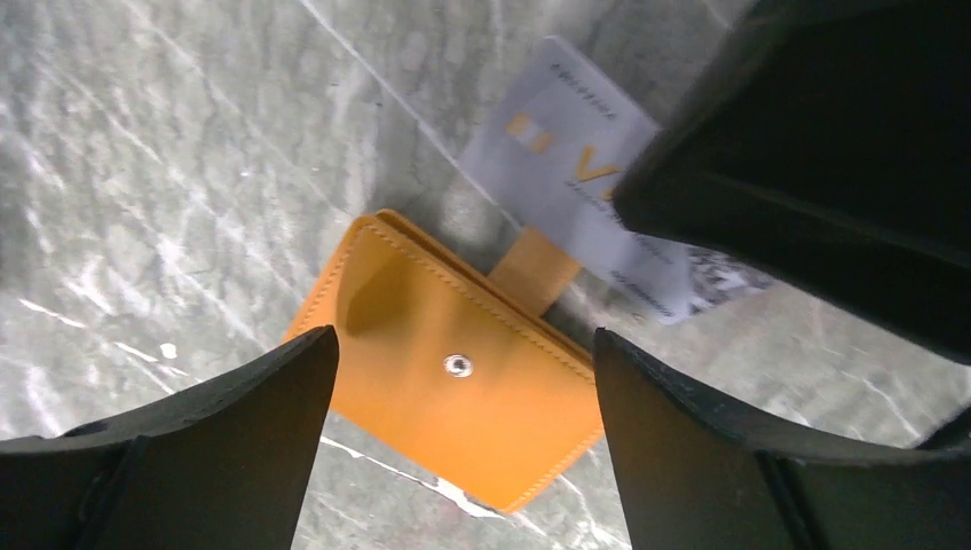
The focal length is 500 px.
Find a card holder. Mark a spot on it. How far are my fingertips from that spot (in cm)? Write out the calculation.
Where the fingertips would meet: at (463, 336), depth: about 14.9 cm
Card holder: at (463, 386), depth: about 16.3 cm
Ahead = object depth - fingertip depth = 16.3 - 14.9 = 1.4 cm
Right of the fingertips: about -0.1 cm
Down from the fingertips: about 1.8 cm
Straight-line distance = sqrt(ahead^2 + right^2 + down^2) = sqrt(1.4^2 + (-0.1)^2 + 1.8^2) = 2.3 cm
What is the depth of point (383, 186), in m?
0.15
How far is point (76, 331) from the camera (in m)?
0.20
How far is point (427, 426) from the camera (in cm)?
17.2
